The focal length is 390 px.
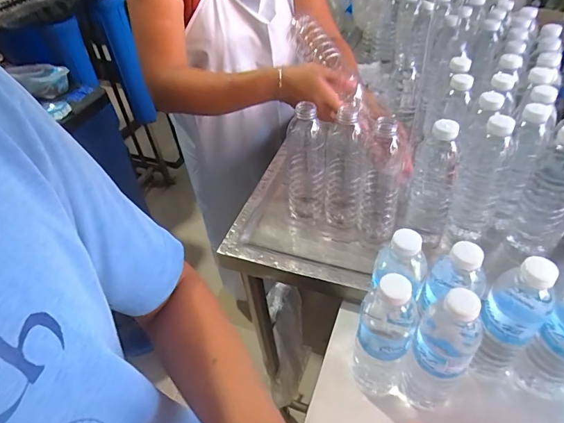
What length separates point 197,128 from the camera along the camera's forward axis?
0.894 meters

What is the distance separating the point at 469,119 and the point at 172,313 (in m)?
0.510

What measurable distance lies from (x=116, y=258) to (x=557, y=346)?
45.2cm

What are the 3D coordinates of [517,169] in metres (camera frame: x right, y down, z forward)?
(0.356, -0.063, 0.579)

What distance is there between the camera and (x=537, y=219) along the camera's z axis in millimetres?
560

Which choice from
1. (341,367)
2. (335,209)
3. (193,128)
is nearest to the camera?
(341,367)

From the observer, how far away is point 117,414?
253mm

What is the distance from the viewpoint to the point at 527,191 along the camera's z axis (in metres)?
0.570

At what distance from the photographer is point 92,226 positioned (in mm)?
276

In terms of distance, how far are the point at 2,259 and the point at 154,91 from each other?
25.02 inches

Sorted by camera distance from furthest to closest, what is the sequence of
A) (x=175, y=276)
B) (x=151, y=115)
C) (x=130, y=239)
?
(x=151, y=115)
(x=175, y=276)
(x=130, y=239)

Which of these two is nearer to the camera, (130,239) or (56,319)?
(56,319)

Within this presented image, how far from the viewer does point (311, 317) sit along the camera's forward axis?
1489 millimetres

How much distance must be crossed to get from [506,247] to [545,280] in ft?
0.810

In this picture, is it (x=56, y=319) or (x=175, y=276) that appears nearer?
(x=56, y=319)

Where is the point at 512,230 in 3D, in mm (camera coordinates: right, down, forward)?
(363, 30, 606)

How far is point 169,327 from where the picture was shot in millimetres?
352

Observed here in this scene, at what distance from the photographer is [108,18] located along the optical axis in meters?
1.389

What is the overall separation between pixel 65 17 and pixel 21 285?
4.436 feet

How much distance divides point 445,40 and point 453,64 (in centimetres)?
15.2

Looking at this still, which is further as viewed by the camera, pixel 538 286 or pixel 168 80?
pixel 168 80

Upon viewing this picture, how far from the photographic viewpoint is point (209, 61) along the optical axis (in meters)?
0.781

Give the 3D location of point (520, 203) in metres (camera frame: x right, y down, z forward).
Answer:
(0.361, -0.013, 0.582)
